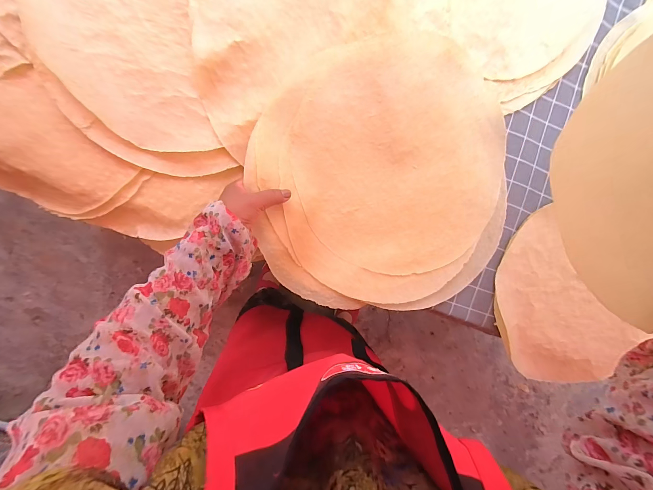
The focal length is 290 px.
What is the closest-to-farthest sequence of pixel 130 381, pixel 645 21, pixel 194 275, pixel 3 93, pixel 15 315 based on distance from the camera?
pixel 130 381, pixel 194 275, pixel 3 93, pixel 645 21, pixel 15 315

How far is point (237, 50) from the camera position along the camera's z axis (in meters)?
0.415

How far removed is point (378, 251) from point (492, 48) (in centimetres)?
37.6

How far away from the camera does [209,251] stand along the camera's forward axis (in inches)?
13.26

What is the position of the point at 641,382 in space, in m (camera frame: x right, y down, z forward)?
(0.279, 0.122, 0.260)

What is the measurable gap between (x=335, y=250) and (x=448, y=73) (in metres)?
0.329

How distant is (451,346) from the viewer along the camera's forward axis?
130.6 cm

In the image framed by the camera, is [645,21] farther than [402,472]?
Yes

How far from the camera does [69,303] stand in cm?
106.6

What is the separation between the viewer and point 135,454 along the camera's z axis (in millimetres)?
213

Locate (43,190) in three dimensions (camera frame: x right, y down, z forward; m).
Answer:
(-0.416, -0.080, 0.432)

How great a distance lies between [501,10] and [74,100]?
638 mm

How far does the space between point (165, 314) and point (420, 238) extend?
387mm

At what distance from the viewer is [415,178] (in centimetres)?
49.0

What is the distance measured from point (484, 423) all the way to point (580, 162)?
1373 mm

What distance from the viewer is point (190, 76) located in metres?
0.417

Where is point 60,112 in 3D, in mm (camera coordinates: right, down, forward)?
(-360, -180, 398)

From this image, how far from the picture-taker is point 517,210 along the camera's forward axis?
525 millimetres

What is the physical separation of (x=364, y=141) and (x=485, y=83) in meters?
0.229

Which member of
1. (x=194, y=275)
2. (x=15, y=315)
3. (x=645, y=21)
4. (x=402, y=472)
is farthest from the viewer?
(x=15, y=315)

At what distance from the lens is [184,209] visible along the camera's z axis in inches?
17.42

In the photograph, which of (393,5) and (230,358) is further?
(230,358)

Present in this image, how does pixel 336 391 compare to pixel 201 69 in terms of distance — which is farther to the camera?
pixel 201 69
